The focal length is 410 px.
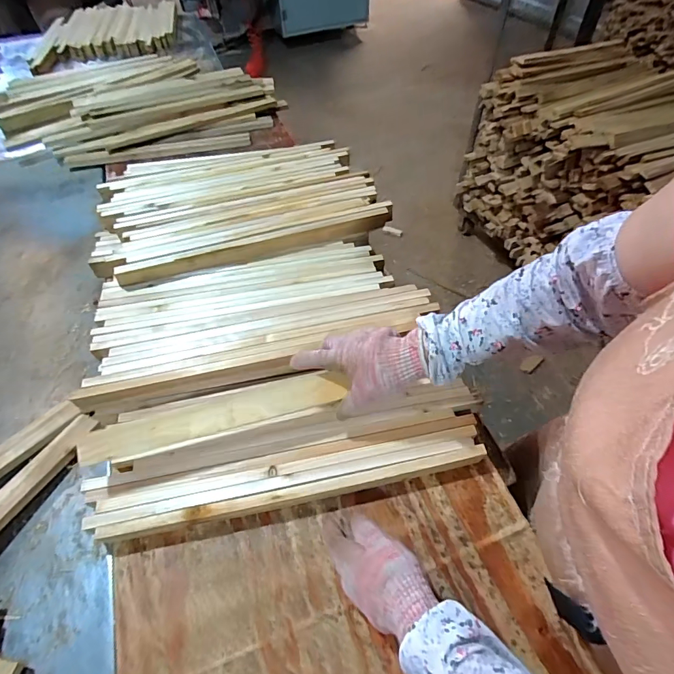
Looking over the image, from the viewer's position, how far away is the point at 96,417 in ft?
1.930

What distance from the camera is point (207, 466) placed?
52.9cm

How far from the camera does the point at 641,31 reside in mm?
1799

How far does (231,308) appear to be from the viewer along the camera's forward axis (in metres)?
0.688

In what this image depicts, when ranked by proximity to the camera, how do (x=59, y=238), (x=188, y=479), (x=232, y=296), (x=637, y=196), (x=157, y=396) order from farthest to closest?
(x=637, y=196), (x=59, y=238), (x=232, y=296), (x=157, y=396), (x=188, y=479)

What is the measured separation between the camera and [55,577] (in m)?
0.496

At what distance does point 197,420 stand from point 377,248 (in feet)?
4.789

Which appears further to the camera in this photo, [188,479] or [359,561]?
[188,479]

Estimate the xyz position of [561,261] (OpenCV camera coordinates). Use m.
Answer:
(0.217, -0.073, 0.396)

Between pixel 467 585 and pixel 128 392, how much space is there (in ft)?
1.630

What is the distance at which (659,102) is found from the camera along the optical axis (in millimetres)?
1235

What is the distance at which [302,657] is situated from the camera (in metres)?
0.437

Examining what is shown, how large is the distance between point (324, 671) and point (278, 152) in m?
0.927

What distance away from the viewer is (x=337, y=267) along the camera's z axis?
2.471 ft

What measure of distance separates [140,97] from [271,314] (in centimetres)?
96.6

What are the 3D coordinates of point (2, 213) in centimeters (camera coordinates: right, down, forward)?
(-77.5, -28.7, 94.7)

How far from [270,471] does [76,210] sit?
79.9 cm

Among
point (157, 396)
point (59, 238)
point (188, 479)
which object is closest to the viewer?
point (188, 479)

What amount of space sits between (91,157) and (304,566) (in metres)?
1.106

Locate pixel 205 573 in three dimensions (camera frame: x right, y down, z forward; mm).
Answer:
(-157, 283, 488)

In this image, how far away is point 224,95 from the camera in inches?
46.59

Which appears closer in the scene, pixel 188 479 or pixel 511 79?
pixel 188 479

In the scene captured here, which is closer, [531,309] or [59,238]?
[531,309]
